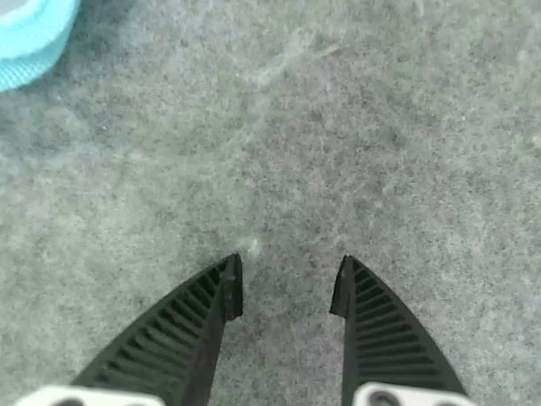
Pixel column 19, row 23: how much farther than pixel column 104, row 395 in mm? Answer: 36 mm
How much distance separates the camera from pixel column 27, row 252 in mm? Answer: 125 mm
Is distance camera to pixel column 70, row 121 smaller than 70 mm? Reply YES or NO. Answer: NO
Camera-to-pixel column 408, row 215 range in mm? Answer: 142 mm
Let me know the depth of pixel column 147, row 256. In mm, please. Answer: 129 mm
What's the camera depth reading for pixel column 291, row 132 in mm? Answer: 139 mm
